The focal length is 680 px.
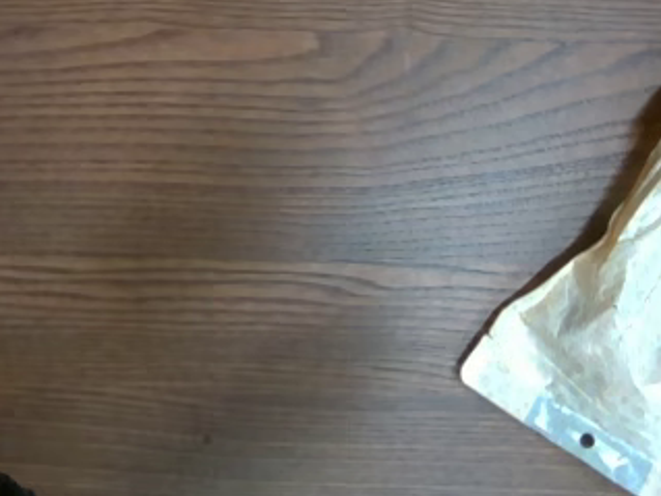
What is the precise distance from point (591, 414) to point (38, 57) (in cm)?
34.7

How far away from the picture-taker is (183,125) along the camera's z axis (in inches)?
14.32

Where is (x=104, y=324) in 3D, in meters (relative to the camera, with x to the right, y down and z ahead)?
(-0.121, 0.041, 0.363)

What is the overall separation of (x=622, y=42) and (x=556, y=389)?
0.190m

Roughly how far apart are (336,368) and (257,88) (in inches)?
6.12

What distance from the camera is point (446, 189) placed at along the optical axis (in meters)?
0.363

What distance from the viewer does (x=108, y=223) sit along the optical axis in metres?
0.363

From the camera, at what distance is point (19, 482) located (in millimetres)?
362

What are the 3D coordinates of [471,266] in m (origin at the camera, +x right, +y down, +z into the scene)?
(0.076, 0.010, 0.362)

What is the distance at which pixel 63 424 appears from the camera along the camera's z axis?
0.362m

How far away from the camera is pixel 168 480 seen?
36.2cm

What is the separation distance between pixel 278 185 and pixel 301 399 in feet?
0.379

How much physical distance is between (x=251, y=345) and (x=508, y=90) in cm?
19.5

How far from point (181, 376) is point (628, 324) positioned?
9.12 inches

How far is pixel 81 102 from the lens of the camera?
36.4 cm

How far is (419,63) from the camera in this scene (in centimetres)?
36.3

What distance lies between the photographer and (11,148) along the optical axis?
14.33 inches

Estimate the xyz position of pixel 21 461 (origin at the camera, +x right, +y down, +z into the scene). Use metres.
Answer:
(-0.167, 0.116, 0.362)
